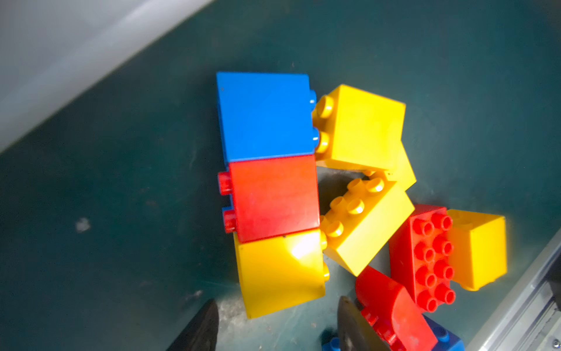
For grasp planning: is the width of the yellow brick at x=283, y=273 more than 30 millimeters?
Yes.
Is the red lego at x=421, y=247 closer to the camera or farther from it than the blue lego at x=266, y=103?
Farther.
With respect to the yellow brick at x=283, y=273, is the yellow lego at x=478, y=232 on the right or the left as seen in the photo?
Right.
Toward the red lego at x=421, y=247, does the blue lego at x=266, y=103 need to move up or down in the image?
Down.
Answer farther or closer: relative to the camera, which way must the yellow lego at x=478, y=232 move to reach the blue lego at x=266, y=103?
Closer.
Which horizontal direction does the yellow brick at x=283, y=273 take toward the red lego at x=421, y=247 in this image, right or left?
Right.
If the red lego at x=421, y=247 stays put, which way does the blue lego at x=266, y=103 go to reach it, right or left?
Right.
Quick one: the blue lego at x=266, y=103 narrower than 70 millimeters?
Yes.
